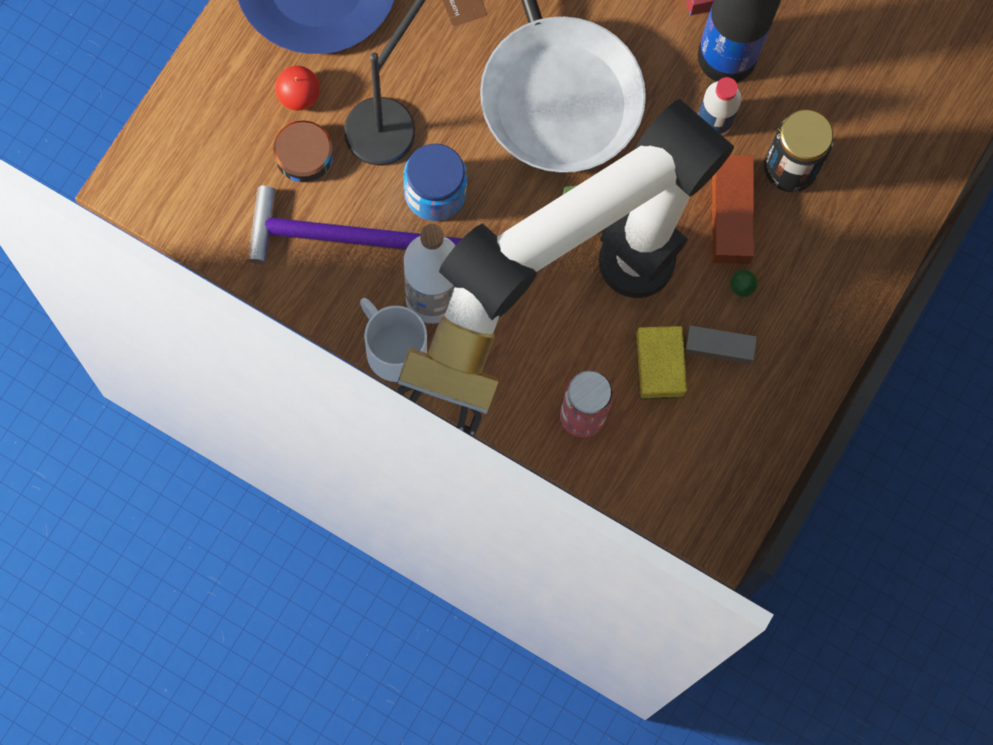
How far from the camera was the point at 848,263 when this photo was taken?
9.906 ft

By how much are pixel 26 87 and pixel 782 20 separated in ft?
5.01

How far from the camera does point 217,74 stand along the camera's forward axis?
3.06 meters

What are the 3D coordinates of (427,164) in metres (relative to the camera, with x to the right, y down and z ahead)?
(-0.097, -0.293, 2.933)

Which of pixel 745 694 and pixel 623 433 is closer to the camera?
pixel 623 433

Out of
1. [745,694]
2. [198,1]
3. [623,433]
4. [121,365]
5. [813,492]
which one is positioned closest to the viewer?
[813,492]

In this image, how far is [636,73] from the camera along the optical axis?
3.04 metres

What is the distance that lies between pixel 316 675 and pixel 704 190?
3.880ft

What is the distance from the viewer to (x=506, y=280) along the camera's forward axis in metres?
2.55

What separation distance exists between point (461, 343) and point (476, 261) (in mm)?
103

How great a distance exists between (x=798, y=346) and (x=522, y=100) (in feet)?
1.77

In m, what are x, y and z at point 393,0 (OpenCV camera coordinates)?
(-0.152, -0.548, 3.071)

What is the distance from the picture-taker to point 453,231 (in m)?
3.01

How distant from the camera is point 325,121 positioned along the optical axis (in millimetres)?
3048

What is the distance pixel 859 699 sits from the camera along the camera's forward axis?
367.4 centimetres

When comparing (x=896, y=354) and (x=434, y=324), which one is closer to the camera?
(x=896, y=354)

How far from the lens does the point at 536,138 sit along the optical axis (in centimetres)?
304.6
